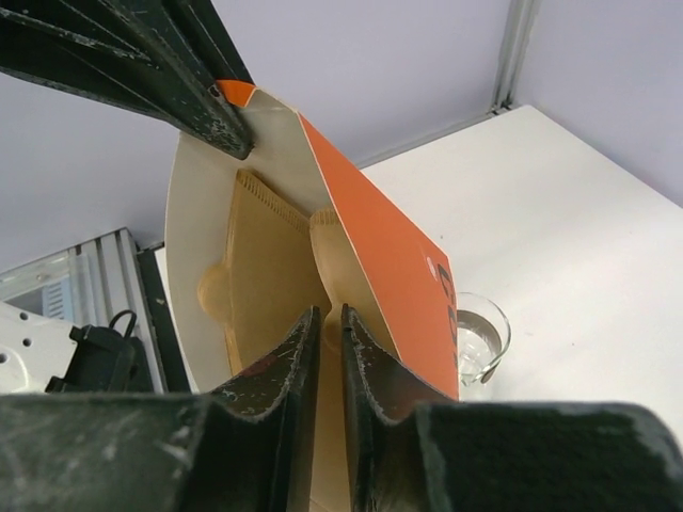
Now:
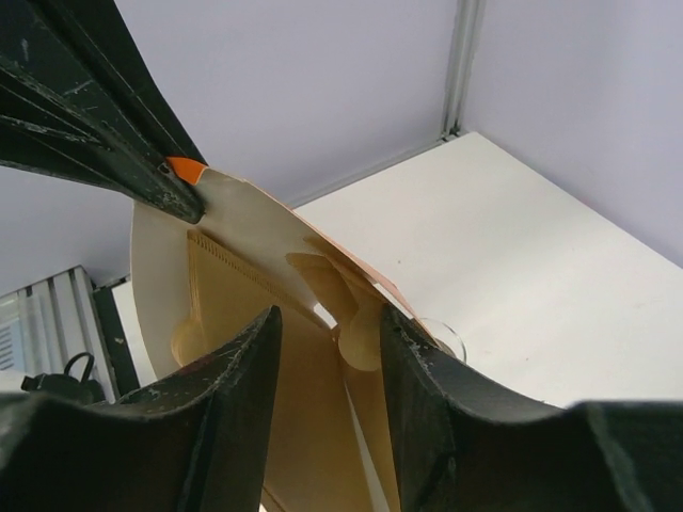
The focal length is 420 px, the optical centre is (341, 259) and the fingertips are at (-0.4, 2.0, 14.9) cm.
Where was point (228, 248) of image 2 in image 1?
[276, 191]
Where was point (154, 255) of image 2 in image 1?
[198, 194]
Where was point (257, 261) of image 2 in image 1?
[304, 209]
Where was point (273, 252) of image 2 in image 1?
[322, 199]
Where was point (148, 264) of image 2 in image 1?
[187, 205]
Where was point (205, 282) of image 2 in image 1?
[243, 227]
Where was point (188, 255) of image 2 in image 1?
[232, 198]
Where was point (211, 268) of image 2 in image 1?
[254, 213]
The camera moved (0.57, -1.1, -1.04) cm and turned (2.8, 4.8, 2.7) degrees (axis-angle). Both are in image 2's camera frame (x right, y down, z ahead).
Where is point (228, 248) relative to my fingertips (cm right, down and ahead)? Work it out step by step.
Same point in image 1: (276, 191)
Lens distortion: small
Corrected for the turn = (276, 191) rotated by (-2.8, -4.8, -2.7) degrees = (237, 215)
Disparity in y = 215 - 248 = -33 px
Pixels from centre = 215 - 259 = -44 px
Depth = (focal length * move down - pixels from centre * move ahead) / disparity = (420 * (-1.1) - (-44) * (-1.04)) / (-33) = (-462 - 45.76) / (-33) = -507.76 / (-33) = 15.4 cm
Right of the camera = (x - centre x) * depth / focal length = (228 - 341) * 15.4 / 420 = -4.1 cm
Down from the camera = (y - centre y) * depth / focal length = (248 - 259) * 15.4 / 420 = -0.4 cm
From the fingertips = (right, down, depth) - fingertips = (-4.1, -0.4, 15.4) - (-0.4, 2.0, 14.9) = (-3.7, -2.4, 0.5) cm
Between the fingers? no
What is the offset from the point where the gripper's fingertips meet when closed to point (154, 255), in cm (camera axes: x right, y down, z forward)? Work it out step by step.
Same point in image 1: (198, 194)
Lens distortion: small
Corrected for the turn = (198, 194) rotated by (-2.8, -4.8, -2.7) degrees = (156, 221)
Disparity in y = 221 - 255 = -34 px
Pixels from centre = 221 - 259 = -38 px
Depth = (focal length * move down - pixels from centre * move ahead) / disparity = (420 * (-1.1) - (-38) * (-1.04)) / (-34) = (-462 - 39.52) / (-34) = -501.52 / (-34) = 14.8 cm
Right of the camera = (x - centre x) * depth / focal length = (154 - 341) * 14.8 / 420 = -6.6 cm
Down from the camera = (y - centre y) * depth / focal length = (255 - 259) * 14.8 / 420 = -0.1 cm
From the fingertips = (right, down, depth) - fingertips = (-6.6, -0.1, 14.8) - (-0.4, 2.0, 14.9) = (-6.2, -2.1, -0.1) cm
Between the fingers? no
